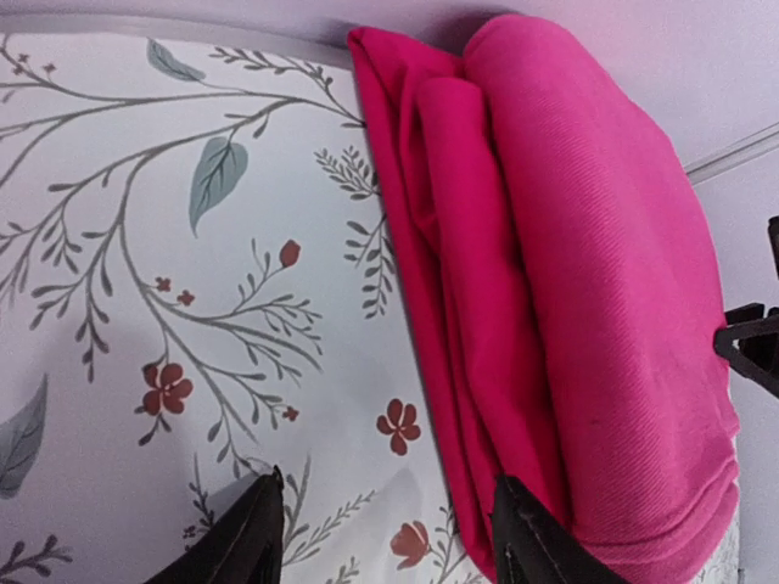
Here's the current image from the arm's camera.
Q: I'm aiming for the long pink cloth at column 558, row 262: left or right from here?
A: Pretty sure it's right.
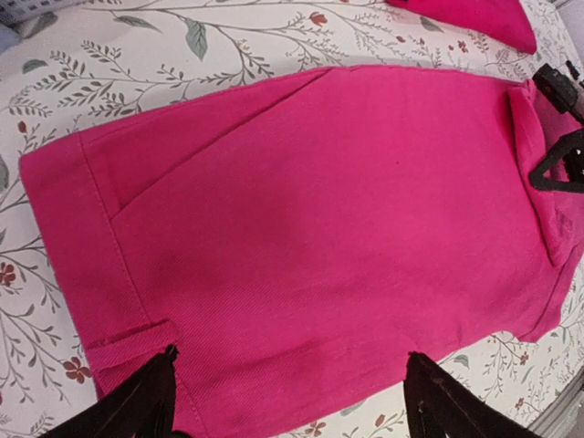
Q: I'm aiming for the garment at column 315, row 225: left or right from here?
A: Pretty sure it's right.
